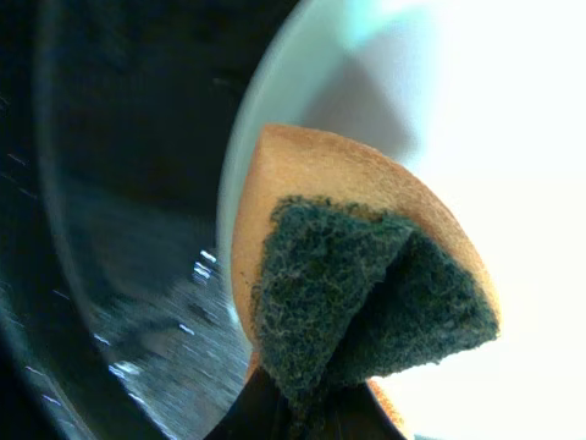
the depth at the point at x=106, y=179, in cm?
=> I'd say 11.9 centimeters.
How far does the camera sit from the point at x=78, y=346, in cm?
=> The point at x=78, y=346 sits about 13.8 centimeters away.
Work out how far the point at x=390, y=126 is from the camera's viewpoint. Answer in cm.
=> Looks like 10.8 centimeters.
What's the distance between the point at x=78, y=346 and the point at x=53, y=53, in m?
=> They're about 0.094 meters apart.
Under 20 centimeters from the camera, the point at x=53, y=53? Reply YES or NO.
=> YES
